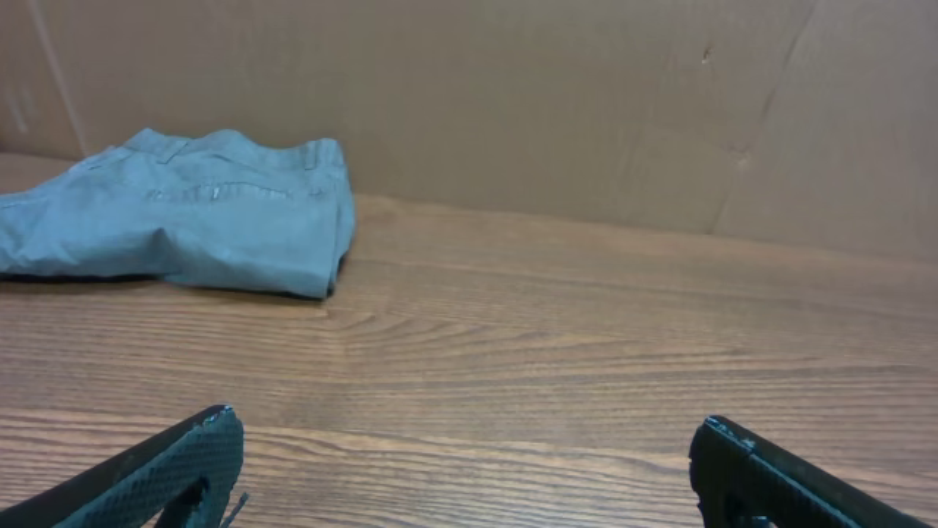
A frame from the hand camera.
In the photo, the denim at pixel (216, 211) is found to the left of the gripper.
The approach-axis offset between the TCP and the denim at pixel (216, 211) is 33.0 centimetres.
